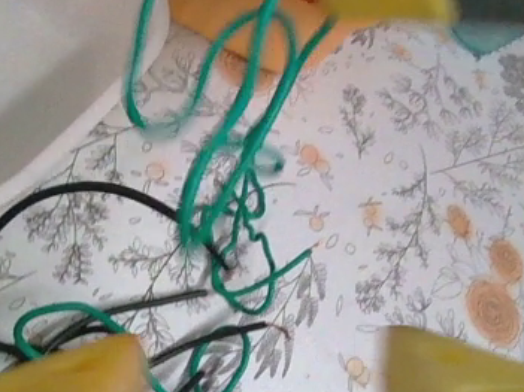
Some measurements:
If I'm looking through this camera, how far away is the table at (412,161) (centimetres)?

I'd say 36.6 cm.

Find the depth of point (241,127). Measure in centimetres.

Estimated at 31.5 cm.

Compute the depth of point (57,227) in camera coordinates. Measure in centimetres.

Estimated at 24.5 cm.

Tell me which of point (269,56) and point (107,44) sits nearer to the lens.

Looks like point (107,44).

So how far away from us is point (6,75) in this picture (centimetres)?

26.2 cm or so.

Tell me the distance from the viewpoint to point (70,200). Measure in centimetres.

The camera is 25.3 cm from point (70,200).

How far is point (229,69) from me, looking through this camera (centimetres)?

Somewhere near 33.0 cm.

